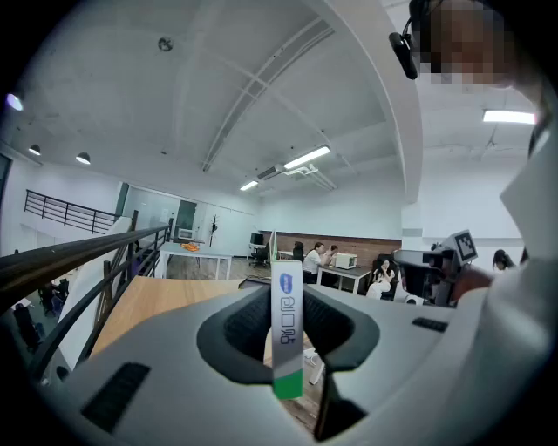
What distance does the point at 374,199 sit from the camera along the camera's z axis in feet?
8.881

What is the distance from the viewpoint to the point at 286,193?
4.954 meters

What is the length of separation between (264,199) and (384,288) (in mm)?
5372

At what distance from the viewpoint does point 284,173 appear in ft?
10.732

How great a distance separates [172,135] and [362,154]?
491.1 centimetres

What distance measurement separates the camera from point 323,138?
2.468 metres

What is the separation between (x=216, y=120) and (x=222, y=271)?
3.711 metres

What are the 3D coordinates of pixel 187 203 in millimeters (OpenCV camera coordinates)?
(-3715, -774, 4587)

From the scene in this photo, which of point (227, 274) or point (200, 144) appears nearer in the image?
point (227, 274)

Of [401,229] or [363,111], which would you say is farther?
[401,229]

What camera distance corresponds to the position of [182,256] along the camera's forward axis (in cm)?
368.7

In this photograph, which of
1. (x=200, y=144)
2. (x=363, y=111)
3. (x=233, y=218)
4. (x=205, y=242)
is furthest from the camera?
(x=233, y=218)

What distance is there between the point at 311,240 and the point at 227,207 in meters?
3.582

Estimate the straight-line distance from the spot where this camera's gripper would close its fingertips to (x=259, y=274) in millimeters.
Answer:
3838

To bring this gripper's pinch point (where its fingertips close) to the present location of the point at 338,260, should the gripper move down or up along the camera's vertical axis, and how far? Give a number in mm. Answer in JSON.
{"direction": "down", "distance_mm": 654}

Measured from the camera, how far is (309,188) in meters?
4.182

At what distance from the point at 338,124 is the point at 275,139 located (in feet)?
4.695

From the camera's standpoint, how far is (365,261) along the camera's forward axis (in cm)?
266.2

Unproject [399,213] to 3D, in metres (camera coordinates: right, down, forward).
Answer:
(2.565, -0.192, 2.252)

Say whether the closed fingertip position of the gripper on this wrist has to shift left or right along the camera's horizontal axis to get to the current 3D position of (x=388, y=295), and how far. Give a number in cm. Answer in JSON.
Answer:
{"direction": "right", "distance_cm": 207.0}

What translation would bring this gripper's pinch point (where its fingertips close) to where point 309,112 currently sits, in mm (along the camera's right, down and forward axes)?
(515, -1997, 1782)

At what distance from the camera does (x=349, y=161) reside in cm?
288.5

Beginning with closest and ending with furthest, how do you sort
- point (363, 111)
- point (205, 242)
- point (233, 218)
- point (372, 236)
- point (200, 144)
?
point (363, 111) → point (372, 236) → point (200, 144) → point (205, 242) → point (233, 218)

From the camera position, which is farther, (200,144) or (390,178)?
(200,144)

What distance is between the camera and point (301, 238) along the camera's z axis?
13.613ft

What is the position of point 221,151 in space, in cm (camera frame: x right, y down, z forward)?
(-163.8, -199.0, 320.5)

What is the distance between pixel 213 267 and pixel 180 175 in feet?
11.662
